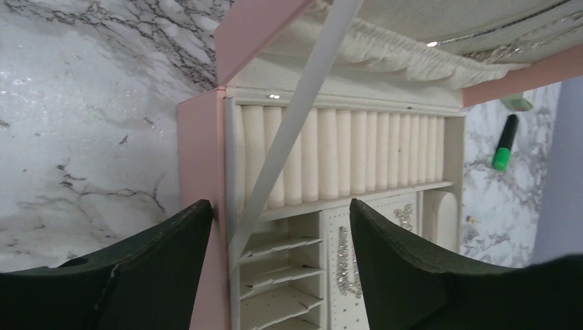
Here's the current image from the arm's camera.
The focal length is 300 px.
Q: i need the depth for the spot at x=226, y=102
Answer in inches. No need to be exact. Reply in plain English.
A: Close to 5 inches.
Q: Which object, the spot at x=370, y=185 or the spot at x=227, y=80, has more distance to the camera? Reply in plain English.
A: I'd go with the spot at x=370, y=185.
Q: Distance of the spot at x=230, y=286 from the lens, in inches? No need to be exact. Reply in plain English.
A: Around 6 inches.
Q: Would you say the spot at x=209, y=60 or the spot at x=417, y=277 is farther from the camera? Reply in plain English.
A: The spot at x=209, y=60 is deeper.
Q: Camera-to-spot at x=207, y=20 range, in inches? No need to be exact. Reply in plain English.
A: Maybe 8 inches.
